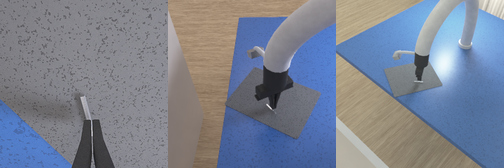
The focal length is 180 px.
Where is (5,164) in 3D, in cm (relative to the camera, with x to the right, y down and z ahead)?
(-9.8, 10.1, 23.0)

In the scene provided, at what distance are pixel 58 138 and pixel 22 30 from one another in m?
0.118

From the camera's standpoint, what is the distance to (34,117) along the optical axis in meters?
0.187

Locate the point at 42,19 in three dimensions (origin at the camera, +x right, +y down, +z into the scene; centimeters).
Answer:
(-3.1, -4.9, 13.9)

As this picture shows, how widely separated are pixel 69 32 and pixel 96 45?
0.023 meters

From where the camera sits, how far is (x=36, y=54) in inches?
6.03

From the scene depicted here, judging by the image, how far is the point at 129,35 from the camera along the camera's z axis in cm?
14.1

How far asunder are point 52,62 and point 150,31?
8.3cm

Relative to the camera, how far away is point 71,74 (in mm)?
160

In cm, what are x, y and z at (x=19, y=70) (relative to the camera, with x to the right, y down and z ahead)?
(-5.7, -1.2, 16.2)

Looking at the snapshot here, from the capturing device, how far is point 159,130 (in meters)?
0.186

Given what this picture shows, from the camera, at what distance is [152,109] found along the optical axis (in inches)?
6.85

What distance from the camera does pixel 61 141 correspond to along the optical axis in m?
0.201

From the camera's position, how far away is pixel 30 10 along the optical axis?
13.6 centimetres

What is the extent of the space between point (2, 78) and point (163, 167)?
20.5 centimetres

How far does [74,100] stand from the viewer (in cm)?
17.4
